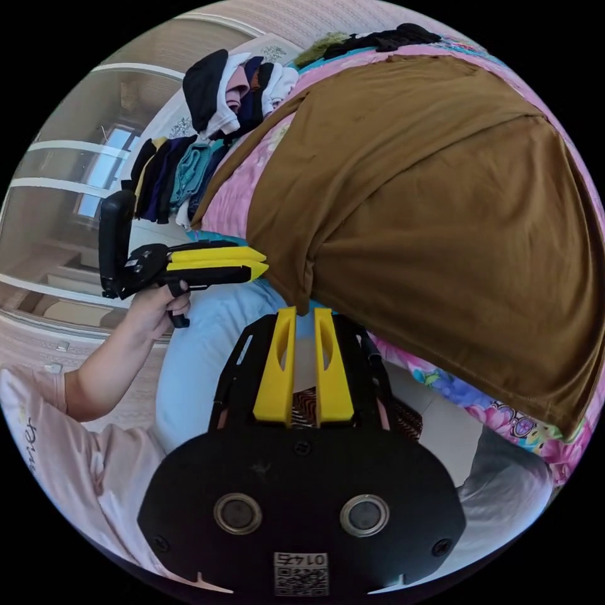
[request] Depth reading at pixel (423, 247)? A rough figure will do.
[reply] 100 millimetres from the camera.
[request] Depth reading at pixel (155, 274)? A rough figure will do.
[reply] 142 millimetres from the camera.
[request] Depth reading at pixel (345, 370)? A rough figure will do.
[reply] 75 millimetres from the camera.
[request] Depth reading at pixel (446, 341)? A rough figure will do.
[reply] 99 millimetres from the camera.
